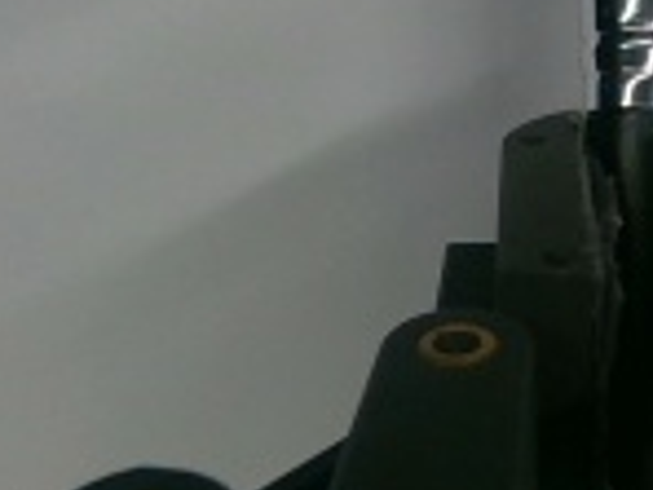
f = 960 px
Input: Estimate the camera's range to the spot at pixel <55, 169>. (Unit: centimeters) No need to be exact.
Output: 14 centimeters
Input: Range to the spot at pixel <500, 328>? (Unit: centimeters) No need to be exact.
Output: 7 centimeters
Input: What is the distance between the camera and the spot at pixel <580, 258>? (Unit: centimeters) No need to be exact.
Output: 8 centimeters
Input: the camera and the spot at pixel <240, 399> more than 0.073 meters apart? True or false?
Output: true
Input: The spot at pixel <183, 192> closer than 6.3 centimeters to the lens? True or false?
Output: false
